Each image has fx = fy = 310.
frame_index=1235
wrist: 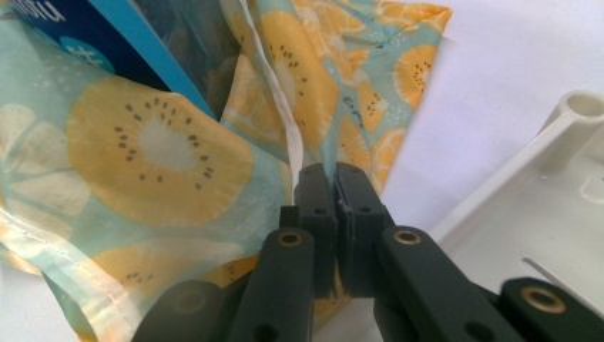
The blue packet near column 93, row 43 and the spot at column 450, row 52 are 19 cm apart.
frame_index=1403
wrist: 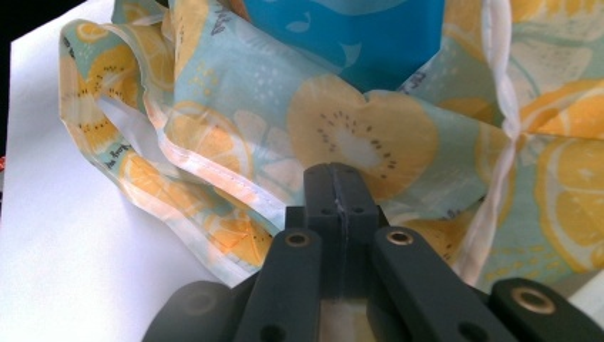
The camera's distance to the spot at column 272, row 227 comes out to 11 cm.
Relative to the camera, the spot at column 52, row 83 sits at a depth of 26 cm.
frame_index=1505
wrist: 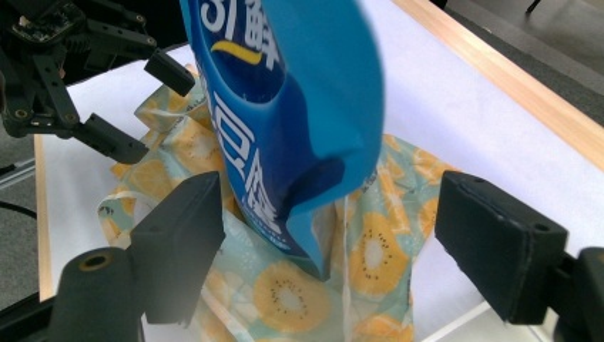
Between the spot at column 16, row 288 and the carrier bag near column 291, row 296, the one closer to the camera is the carrier bag near column 291, row 296.
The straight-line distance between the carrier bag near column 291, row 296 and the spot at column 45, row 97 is 19 cm.
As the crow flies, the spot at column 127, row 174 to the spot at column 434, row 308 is 27 cm.
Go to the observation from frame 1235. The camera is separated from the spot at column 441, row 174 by 15 cm.
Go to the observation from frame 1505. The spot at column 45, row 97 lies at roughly 19 cm from the camera.
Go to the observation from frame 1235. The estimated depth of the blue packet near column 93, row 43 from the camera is 8 cm.
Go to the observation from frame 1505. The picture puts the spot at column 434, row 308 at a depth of 24 cm.
